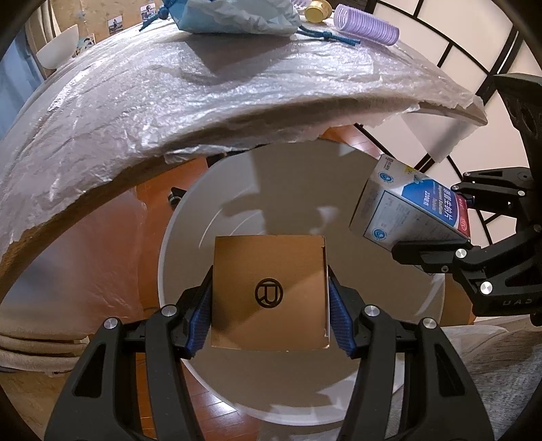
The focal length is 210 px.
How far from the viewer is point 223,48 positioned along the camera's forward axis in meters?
0.090

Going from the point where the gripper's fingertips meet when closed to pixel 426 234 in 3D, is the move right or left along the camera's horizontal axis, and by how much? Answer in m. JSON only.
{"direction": "right", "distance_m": 0.095}

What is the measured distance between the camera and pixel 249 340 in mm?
85

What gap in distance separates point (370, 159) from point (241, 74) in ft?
0.479

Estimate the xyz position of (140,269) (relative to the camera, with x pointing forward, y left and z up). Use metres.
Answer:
(0.892, 0.658, -0.244)

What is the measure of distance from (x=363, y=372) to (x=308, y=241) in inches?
2.70

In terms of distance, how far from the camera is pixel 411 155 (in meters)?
0.993

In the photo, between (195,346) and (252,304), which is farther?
(252,304)

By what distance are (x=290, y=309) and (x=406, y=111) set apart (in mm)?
124

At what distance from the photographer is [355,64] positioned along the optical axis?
0.096 meters

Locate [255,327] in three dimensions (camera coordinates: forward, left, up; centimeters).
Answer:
(8.6, 0.6, -4.8)

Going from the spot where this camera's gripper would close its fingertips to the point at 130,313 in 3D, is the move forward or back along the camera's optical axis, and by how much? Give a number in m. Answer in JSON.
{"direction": "forward", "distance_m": 0.542}

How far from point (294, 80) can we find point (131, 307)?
977 mm

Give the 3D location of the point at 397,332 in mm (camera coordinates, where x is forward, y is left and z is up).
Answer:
(62, -51, -44)

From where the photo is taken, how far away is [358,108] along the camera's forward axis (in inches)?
3.20

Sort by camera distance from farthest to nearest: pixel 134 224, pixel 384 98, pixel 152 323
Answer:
pixel 134 224, pixel 384 98, pixel 152 323

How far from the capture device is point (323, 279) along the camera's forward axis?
3.69 inches

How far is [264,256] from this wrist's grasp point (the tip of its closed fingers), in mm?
35

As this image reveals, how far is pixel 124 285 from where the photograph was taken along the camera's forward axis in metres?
0.708

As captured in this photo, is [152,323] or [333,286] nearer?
[152,323]

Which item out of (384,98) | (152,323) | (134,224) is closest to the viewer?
(152,323)

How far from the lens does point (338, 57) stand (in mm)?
99

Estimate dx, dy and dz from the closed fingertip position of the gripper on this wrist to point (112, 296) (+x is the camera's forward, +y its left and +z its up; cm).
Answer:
(46.5, 60.5, -25.5)

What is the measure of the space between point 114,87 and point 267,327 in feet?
0.488

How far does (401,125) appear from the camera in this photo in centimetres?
94.8

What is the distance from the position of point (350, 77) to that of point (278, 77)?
1.65 inches
